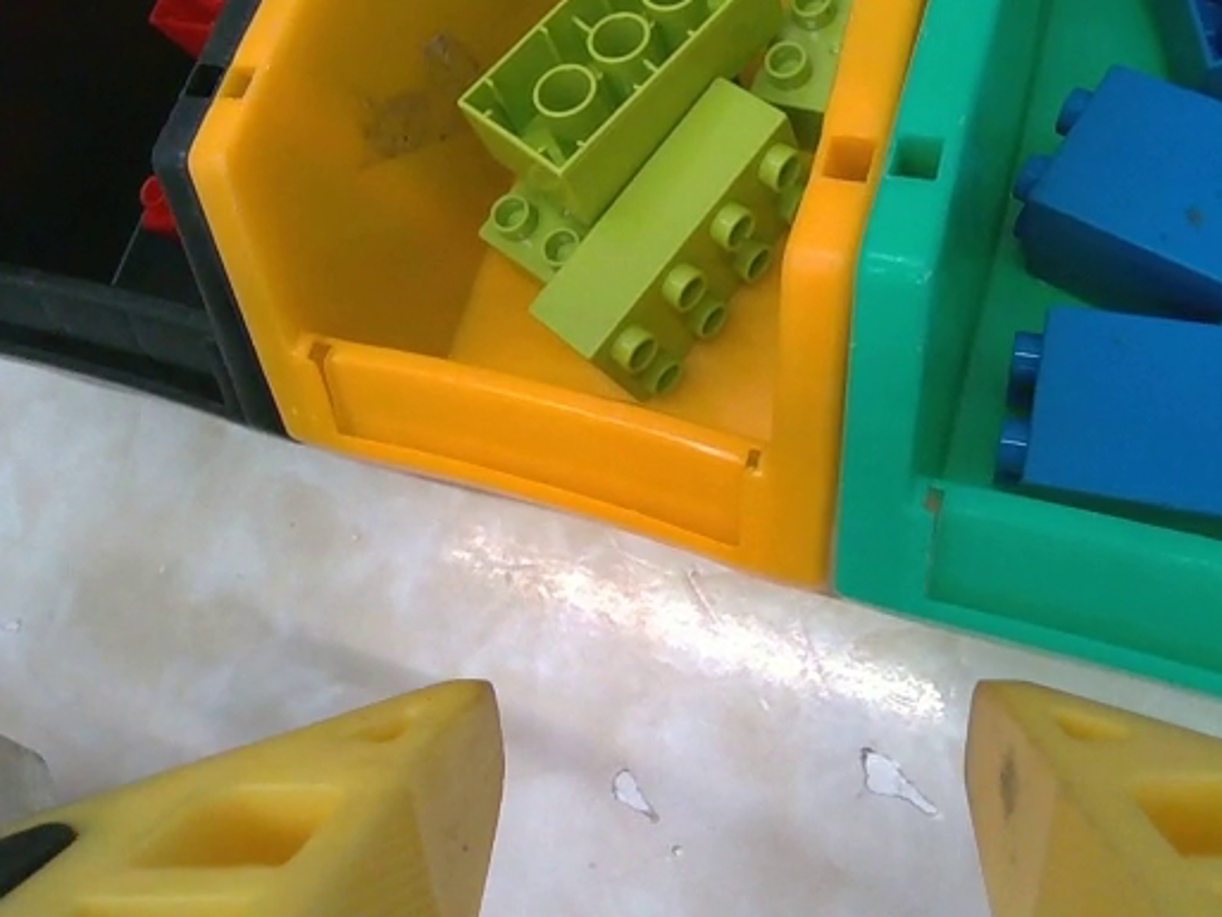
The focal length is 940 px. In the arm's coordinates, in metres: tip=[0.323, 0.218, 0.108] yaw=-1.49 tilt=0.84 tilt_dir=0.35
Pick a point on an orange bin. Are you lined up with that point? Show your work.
Orange bin: pixel (563, 448)
Going straight down, the gripper lands at: (878, 723)
Offset right in the picture: about -0.049 m
Offset up in the picture: about 0.047 m
Picture right, in the arm's axes = (cos(yaw), sin(yaw)) = (cos(-1.49), sin(-1.49)) = (0.081, -0.997)
Picture up, in the arm's axes = (-sin(yaw), cos(yaw)) = (0.997, 0.081)
Move = offset right * picture right + offset up * picture up = -0.049 * (0.081, -0.997) + 0.047 * (0.997, 0.081) = (0.043, 0.053) m
New position = tip + move = (0.323, 0.218) + (0.043, 0.053) = (0.366, 0.271) m
Distance to move = sqrt(0.043^2 + 0.053^2) = 0.068 m
Lined up (within 0.02 m)? 0.068 >= 0.02, so no
